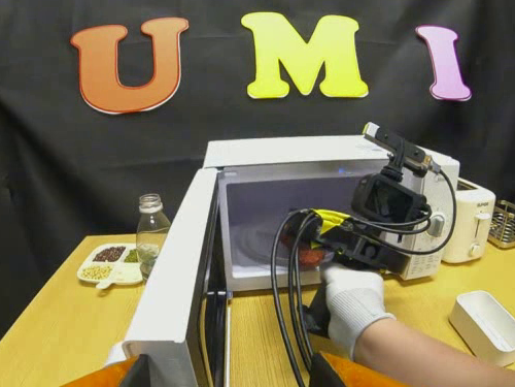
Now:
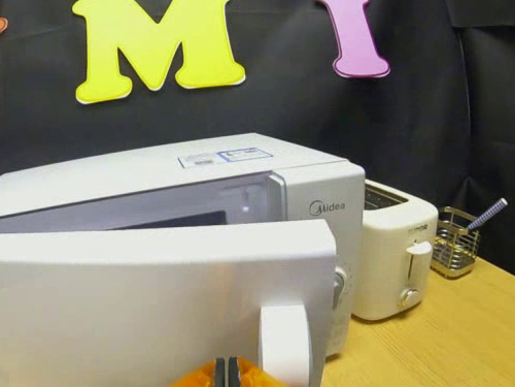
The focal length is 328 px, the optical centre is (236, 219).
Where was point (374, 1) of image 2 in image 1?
[461, 37]
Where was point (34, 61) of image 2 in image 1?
[212, 58]
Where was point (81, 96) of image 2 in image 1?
[251, 92]
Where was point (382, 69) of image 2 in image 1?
[465, 95]
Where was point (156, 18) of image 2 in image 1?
[305, 38]
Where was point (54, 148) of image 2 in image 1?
[227, 128]
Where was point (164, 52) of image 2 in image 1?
[312, 66]
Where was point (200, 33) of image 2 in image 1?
[337, 55]
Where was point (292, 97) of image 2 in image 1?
[400, 110]
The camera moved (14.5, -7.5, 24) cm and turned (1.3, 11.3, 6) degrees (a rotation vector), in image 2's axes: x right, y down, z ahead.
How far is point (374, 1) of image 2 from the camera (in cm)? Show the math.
In image 1: (461, 37)
Lens distortion: too large to triangulate
Depth by eye ≈ 62.2 cm
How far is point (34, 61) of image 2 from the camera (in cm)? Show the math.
In image 1: (212, 58)
Lens distortion: too large to triangulate
Depth by eye ≈ 48.9 cm
